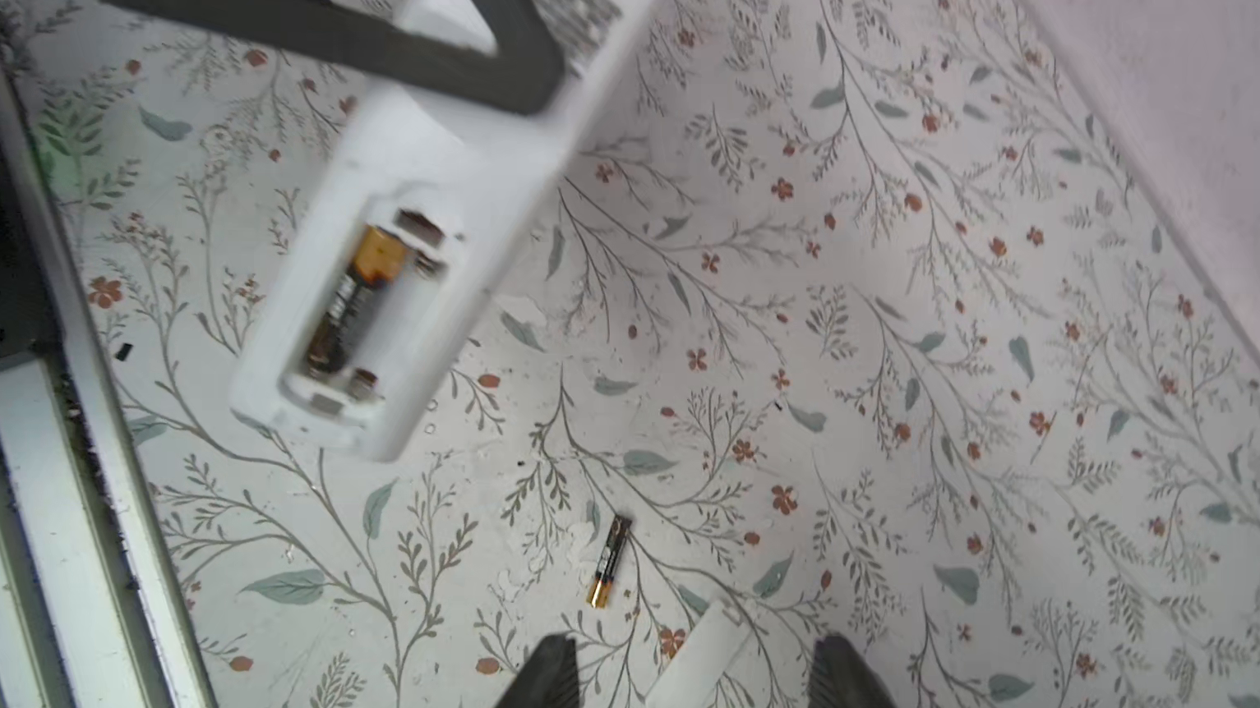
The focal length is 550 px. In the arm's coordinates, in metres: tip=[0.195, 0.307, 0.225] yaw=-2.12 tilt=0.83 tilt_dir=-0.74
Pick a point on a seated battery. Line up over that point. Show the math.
Seated battery: pixel (353, 301)
Spot straight below the gripper: (606, 598)
Error right in the image ≈ -0.081 m
Error up in the image ≈ 0.077 m
Image right, in the arm's axes = (cos(yaw), sin(yaw)) = (cos(-2.12), sin(-2.12)) = (-0.522, -0.853)
Image up, in the arm's axes = (-sin(yaw), cos(yaw)) = (0.853, -0.522)
Move = error right * image right + error up * image up = -0.081 * (-0.522, -0.853) + 0.077 * (0.853, -0.522) = (0.108, 0.029) m
Goal = tip + move = (0.195, 0.307) + (0.108, 0.029) = (0.303, 0.336) m
Distance to move = sqrt(0.108^2 + 0.029^2) = 0.112 m
Lined up before moving (within 0.02 m)? 0.112 >= 0.02, so no
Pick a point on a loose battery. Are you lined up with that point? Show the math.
Loose battery: pixel (611, 562)
Spot straight below the gripper: (606, 598)
Error right in the image ≈ 0.003 m
Error up in the image ≈ 0.017 m
Image right, in the arm's axes = (cos(yaw), sin(yaw)) = (cos(-2.12), sin(-2.12)) = (-0.522, -0.853)
Image up, in the arm's axes = (-sin(yaw), cos(yaw)) = (0.853, -0.522)
Move = error right * image right + error up * image up = 0.003 * (-0.522, -0.853) + 0.017 * (0.853, -0.522) = (0.013, -0.011) m
Goal = tip + move = (0.195, 0.307) + (0.013, -0.011) = (0.208, 0.296) m
Distance to move = sqrt(0.013^2 + (-0.011)^2) = 0.017 m
Lined up (within 0.02 m)? 0.017 < 0.02, so yes
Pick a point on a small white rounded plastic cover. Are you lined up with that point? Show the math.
Small white rounded plastic cover: pixel (698, 671)
Spot straight below the gripper: (606, 598)
Error right in the image ≈ 0.050 m
Error up in the image ≈ -0.034 m
Image right, in the arm's axes = (cos(yaw), sin(yaw)) = (cos(-2.12), sin(-2.12)) = (-0.522, -0.853)
Image up, in the arm's axes = (-sin(yaw), cos(yaw)) = (0.853, -0.522)
Move = error right * image right + error up * image up = 0.050 * (-0.522, -0.853) + (-0.034) * (0.853, -0.522) = (-0.055, -0.025) m
Goal = tip + move = (0.195, 0.307) + (-0.055, -0.025) = (0.140, 0.282) m
Distance to move = sqrt((-0.055)^2 + (-0.025)^2) = 0.060 m
Lined up (within 0.02 m)? 0.060 >= 0.02, so no
